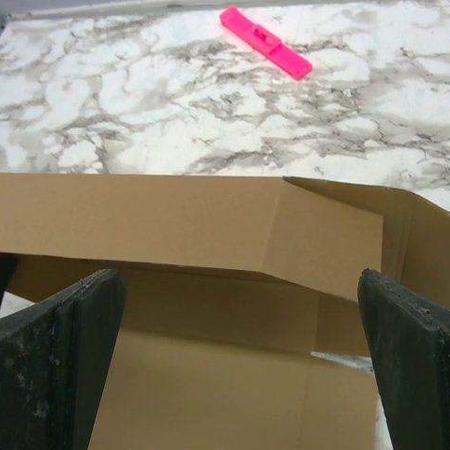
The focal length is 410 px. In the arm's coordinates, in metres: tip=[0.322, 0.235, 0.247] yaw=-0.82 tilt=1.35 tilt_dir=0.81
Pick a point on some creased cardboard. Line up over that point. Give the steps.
Creased cardboard: pixel (241, 253)
Where the gripper would land: (318, 368)
Error right in the picture: about -0.012 m
Error up in the picture: about 0.031 m
Picture right, in the arm's axes = (cos(yaw), sin(yaw)) = (cos(-0.82), sin(-0.82)) = (0.682, -0.731)
Picture up, in the arm's axes = (-sin(yaw), cos(yaw)) = (0.731, 0.682)
Move = error right * picture right + error up * picture up = -0.012 * (0.682, -0.731) + 0.031 * (0.731, 0.682) = (0.014, 0.030) m
Target = tip + move = (0.322, 0.235) + (0.014, 0.030) = (0.336, 0.265) m
Length of the move = sqrt(0.014^2 + 0.030^2) = 0.033 m
Lined up before the move (within 0.02 m)? 0.033 >= 0.02, so no
